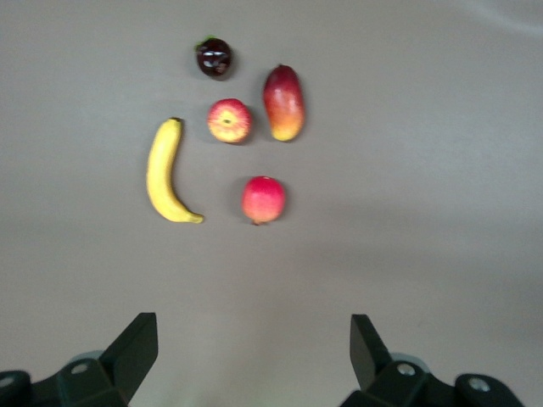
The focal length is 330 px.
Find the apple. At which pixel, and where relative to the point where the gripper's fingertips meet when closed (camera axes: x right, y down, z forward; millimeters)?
(230, 119), offset (-61, -205, 370)

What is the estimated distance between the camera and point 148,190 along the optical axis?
1.912ft

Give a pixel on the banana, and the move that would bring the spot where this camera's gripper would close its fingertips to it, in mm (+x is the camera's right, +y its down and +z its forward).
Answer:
(163,174), offset (-185, -120, 416)

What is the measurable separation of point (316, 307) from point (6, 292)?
61.2 centimetres

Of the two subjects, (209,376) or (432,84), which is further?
(209,376)

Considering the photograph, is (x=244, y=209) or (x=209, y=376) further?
(x=209, y=376)

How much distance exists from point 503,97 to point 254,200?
1.596 feet

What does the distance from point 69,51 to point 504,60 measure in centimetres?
77.1

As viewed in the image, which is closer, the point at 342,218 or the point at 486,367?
the point at 342,218

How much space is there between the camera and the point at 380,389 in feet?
0.306

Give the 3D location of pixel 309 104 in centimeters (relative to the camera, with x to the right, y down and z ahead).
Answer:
(6.3, -18.4, 59.0)

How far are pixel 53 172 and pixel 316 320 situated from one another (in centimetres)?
57.5

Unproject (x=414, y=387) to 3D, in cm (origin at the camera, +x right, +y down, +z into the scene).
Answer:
(4.1, 5.3, 9.6)

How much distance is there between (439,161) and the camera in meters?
0.604

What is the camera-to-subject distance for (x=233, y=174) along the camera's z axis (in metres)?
0.609

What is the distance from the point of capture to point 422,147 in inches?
23.66

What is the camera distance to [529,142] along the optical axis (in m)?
0.599

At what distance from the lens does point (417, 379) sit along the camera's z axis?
3.92 inches

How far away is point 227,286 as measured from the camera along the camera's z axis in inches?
25.24
